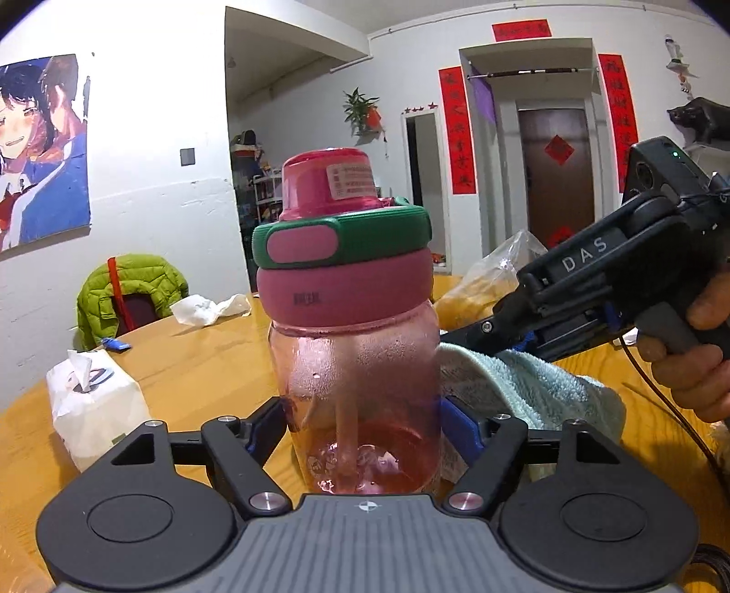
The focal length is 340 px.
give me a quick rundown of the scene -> A pink bottle with a green band stands between the black gripper fingers, with a light blue-green cloth behind it and a black DAS device held by a hand on the right. A white tissue pack and some crumpled tissue lie on the left of the table. Behind are white walls with an anime-style poster, a green jacket, and a doorway framed by red banners.
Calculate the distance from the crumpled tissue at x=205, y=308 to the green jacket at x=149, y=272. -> about 110.8 cm
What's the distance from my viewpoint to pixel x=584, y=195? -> about 374.1 cm
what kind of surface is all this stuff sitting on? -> It's a yellowish-brown wooden tabletop.
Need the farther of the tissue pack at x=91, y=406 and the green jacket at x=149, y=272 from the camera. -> the green jacket
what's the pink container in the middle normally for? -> It's a bottle for holding and drinking water or other drinks.
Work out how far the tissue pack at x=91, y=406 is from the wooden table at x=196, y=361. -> about 28.6 cm
